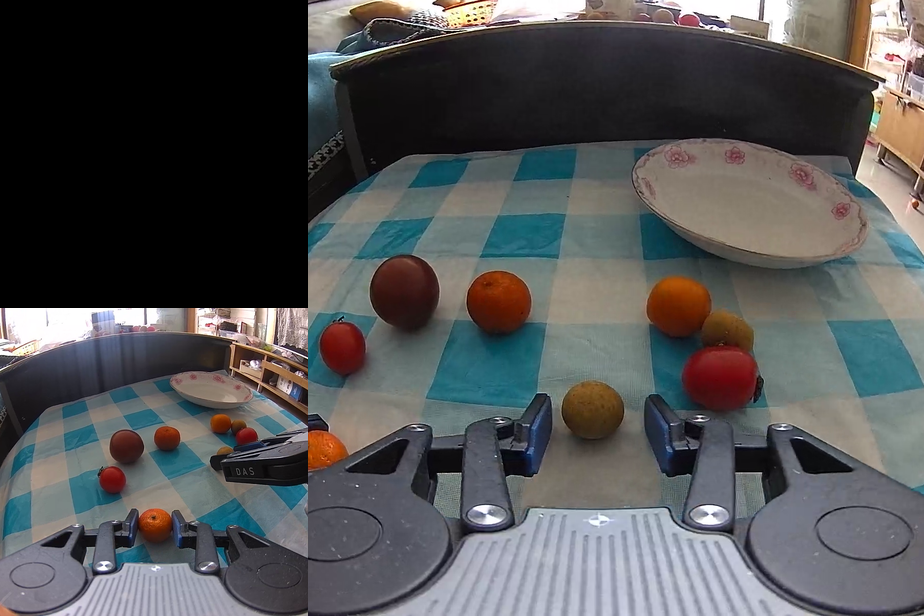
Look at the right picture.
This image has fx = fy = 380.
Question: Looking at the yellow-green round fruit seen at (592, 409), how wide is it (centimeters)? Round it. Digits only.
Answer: 3

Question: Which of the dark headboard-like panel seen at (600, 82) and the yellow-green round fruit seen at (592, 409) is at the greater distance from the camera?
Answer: dark headboard-like panel

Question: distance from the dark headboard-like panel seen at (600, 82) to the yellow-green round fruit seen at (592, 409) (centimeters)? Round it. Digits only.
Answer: 32

